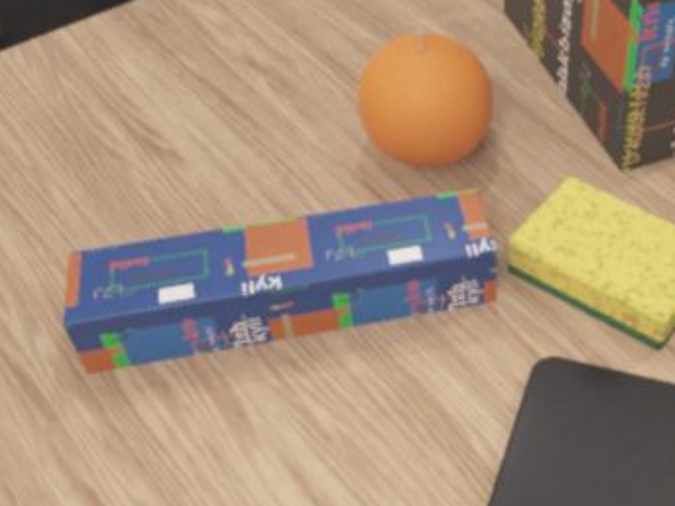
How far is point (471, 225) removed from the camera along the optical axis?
1.486 ft

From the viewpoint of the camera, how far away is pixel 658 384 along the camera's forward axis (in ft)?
1.36

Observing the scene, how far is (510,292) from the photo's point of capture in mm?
471

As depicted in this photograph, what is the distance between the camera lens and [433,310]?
46.6 cm

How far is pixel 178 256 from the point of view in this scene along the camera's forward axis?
1.512 ft

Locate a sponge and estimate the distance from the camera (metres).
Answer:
[613, 262], 0.444 metres

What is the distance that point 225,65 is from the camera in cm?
61.7
